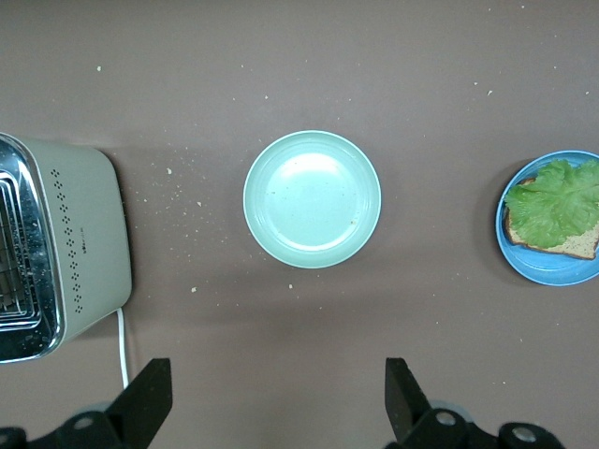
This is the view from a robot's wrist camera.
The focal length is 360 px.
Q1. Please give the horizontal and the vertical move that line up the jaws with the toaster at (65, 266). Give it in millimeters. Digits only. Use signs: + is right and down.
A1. -248, -1

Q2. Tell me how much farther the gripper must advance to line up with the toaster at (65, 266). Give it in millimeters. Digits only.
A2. 229

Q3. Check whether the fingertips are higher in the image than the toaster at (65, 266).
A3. no

